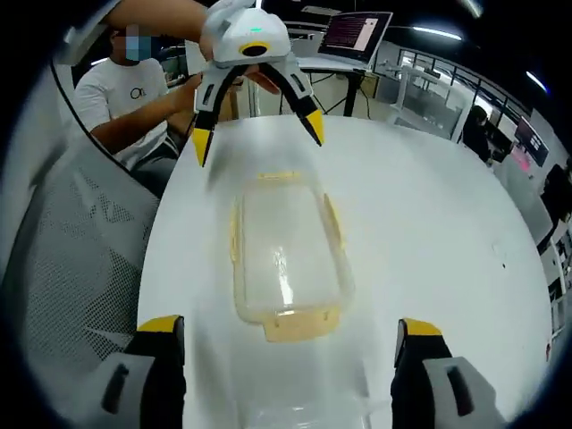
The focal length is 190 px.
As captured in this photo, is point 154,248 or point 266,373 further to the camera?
point 154,248

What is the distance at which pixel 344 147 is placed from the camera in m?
0.33

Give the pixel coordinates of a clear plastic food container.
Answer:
[282,254]

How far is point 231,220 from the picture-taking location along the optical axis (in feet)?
0.71

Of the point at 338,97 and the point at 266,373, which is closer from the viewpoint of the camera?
the point at 266,373

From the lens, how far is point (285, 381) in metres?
0.12

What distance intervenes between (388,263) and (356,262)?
41mm

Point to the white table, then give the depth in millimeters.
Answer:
(420, 214), 235 millimeters

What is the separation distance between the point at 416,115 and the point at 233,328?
4.575ft

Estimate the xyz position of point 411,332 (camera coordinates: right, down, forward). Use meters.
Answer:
(0.065, 0.056, 0.070)

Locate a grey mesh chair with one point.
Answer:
(68, 268)

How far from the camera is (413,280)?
175 mm

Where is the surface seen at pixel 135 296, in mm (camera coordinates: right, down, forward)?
(-196, 91, 171)

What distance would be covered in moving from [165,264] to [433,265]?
0.32 metres

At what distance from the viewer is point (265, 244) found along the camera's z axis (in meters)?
0.20

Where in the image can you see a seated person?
(134, 98)

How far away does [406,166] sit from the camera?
312 mm

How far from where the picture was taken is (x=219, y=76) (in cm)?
15.5

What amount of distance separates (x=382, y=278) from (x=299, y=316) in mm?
97

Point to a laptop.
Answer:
(356, 36)

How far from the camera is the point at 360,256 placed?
7.60 inches

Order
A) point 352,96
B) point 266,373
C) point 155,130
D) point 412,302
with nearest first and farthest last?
point 266,373
point 412,302
point 155,130
point 352,96
